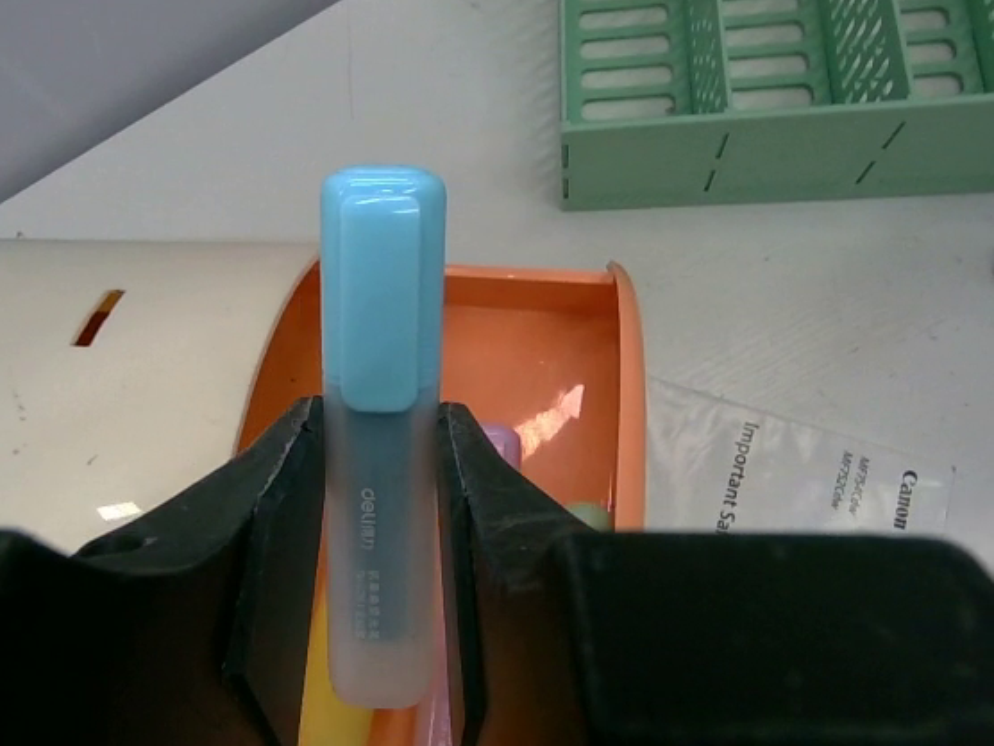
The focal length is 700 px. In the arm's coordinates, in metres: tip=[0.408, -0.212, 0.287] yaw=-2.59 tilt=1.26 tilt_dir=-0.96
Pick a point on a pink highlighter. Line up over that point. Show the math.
Pink highlighter: at (431, 725)
Going straight down, the gripper lands at: (383, 418)
Gap right in the image ≈ -0.002 m
Gap up in the image ≈ -0.068 m
Image right, in the arm's axes = (cos(yaw), sin(yaw)) = (cos(-2.59), sin(-2.59)) = (-0.852, -0.524)
Image up, in the arm's axes = (-sin(yaw), cos(yaw)) = (0.524, -0.852)
Move = gap right × image right + gap up × image up = -0.002 × (-0.852, -0.524) + (-0.068) × (0.524, -0.852) = (-0.034, 0.059) m
Goal = tip + move = (0.408, -0.212) + (-0.034, 0.059) = (0.374, -0.153) m
Distance to move = √((-0.034)² + 0.059²) = 0.068 m
Already lined up (within 0.02 m)? 0.068 ≥ 0.02, so no
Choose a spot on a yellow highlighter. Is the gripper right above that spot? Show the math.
Yellow highlighter: at (333, 727)
Going straight down, the gripper lands at: (383, 418)
Gap right in the image ≈ -0.030 m
Gap up in the image ≈ -0.070 m
Image right, in the arm's axes = (cos(yaw), sin(yaw)) = (cos(-2.59), sin(-2.59)) = (-0.852, -0.524)
Image up, in the arm's axes = (-sin(yaw), cos(yaw)) = (0.524, -0.852)
Move = gap right × image right + gap up × image up = -0.030 × (-0.852, -0.524) + (-0.070) × (0.524, -0.852) = (-0.011, 0.075) m
Goal = tip + move = (0.408, -0.212) + (-0.011, 0.075) = (0.397, -0.137) m
Distance to move = √((-0.011)² + 0.075²) = 0.076 m
Lined up (within 0.02 m)? 0.076 ≥ 0.02, so no
